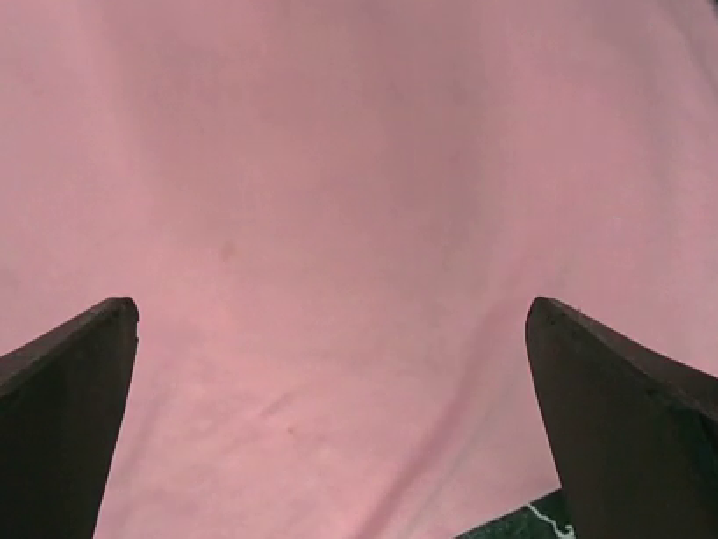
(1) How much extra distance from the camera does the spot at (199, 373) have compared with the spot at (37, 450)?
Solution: 25.7cm
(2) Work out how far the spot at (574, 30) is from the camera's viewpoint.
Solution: 31.8cm
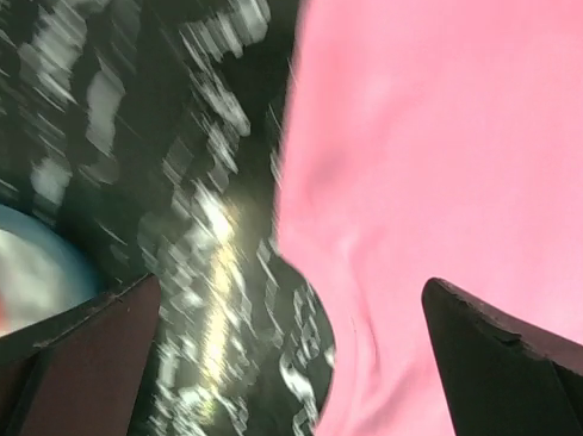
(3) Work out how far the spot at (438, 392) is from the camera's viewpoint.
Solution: 34.1cm
